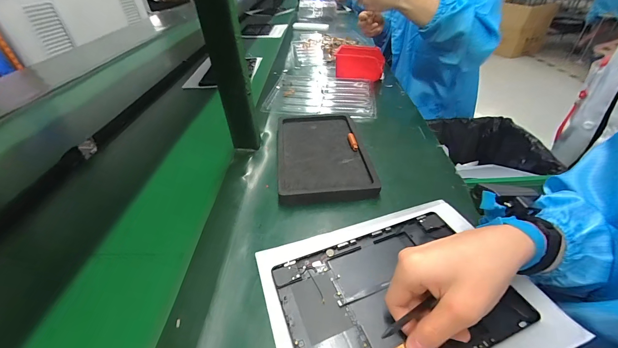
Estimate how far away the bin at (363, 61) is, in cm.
80.6
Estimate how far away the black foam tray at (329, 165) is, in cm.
50.8
